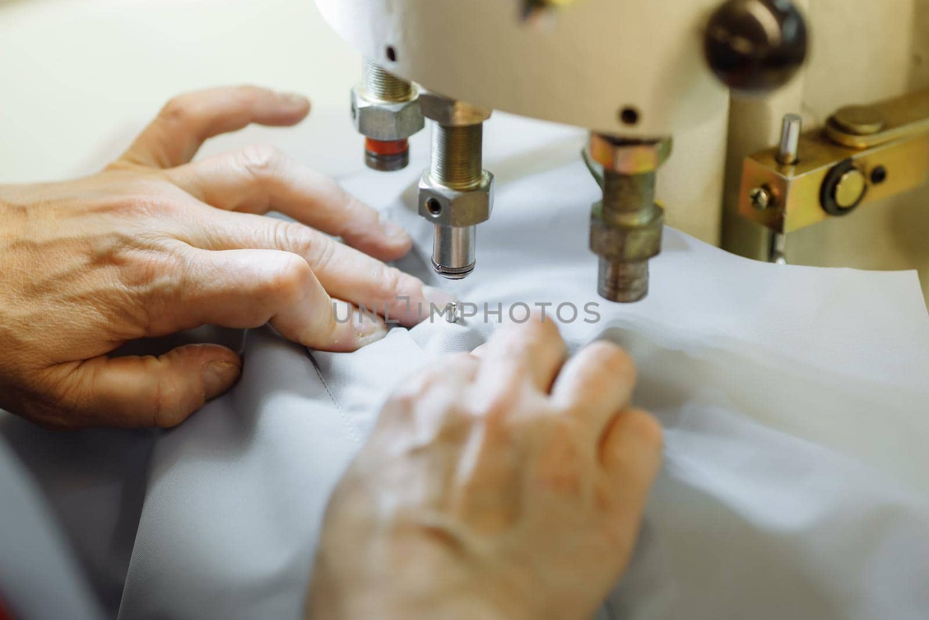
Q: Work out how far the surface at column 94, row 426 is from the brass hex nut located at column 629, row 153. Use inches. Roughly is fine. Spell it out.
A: Nine inches
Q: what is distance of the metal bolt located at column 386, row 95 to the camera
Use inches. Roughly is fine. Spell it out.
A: Nineteen inches
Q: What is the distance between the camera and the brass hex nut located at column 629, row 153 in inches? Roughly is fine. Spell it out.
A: Sixteen inches
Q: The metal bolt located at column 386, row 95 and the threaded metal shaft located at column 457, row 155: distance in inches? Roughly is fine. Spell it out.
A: Two inches
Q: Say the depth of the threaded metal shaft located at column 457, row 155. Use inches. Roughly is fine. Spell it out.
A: Eighteen inches
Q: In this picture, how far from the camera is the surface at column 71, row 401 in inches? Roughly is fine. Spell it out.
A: Nineteen inches
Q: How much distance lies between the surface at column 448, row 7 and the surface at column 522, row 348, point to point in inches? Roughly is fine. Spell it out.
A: Four inches
